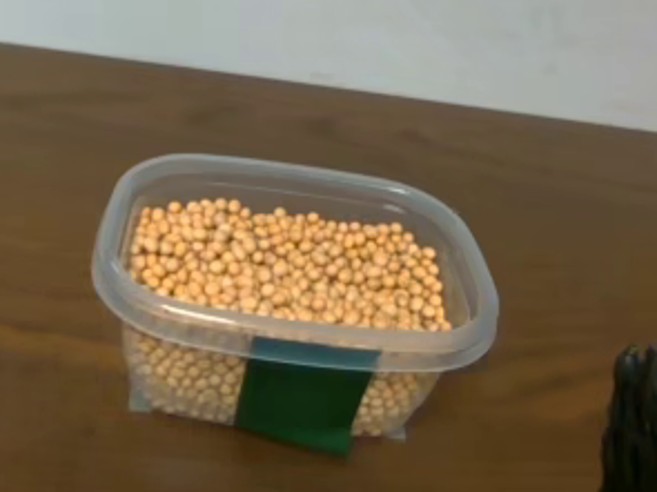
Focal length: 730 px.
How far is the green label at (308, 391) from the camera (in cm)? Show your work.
Real span: about 4.5 cm
Edge pixels: (246, 376), (358, 404)
Span in the image = sqrt((358 - 246)^2 + (404 - 376)^2) = 115 px
Distance = focal length * real span / span in the image = 730 * 4.5 / 115 = 28.6 cm
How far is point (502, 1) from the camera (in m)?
0.595
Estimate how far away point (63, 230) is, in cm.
40.2
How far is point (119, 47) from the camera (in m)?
0.608
